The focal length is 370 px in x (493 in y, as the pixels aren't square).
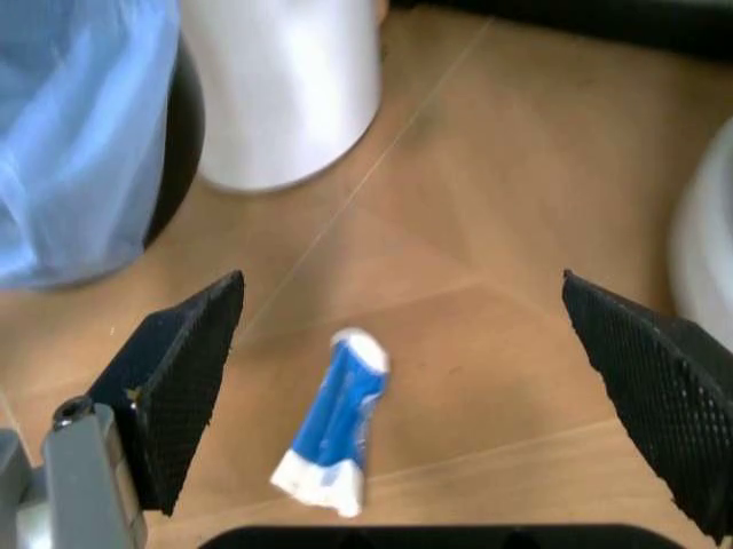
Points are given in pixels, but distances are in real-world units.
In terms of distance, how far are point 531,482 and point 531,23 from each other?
603mm

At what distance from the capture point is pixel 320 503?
1.032ft

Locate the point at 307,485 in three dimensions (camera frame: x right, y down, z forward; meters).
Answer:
(-0.046, 0.132, 0.310)

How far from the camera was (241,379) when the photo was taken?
0.402m

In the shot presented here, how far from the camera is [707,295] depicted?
0.263 meters

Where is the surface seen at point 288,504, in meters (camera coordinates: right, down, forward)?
(-0.067, 0.154, 0.330)

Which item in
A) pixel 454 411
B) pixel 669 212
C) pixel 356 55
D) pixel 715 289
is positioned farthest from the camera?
pixel 356 55

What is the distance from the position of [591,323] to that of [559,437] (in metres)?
0.265

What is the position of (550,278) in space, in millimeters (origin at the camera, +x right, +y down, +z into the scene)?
(206, 1, 400)

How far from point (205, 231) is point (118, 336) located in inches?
5.92

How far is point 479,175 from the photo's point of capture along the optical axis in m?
0.497

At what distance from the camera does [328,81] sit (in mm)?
483

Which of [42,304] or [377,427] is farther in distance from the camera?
[42,304]

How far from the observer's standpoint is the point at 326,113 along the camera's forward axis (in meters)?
0.505

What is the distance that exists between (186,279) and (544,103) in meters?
0.551

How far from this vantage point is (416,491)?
1.046 feet

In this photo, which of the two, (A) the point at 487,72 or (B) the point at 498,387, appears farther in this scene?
(A) the point at 487,72

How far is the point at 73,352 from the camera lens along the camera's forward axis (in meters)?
0.458

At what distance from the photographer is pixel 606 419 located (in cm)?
32.1

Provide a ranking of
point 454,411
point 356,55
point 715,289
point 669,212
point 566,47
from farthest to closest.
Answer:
point 566,47 → point 356,55 → point 669,212 → point 454,411 → point 715,289

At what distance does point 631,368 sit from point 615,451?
28.2 centimetres

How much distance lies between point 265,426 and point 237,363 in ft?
0.238

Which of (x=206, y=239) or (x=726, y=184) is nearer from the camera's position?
(x=726, y=184)
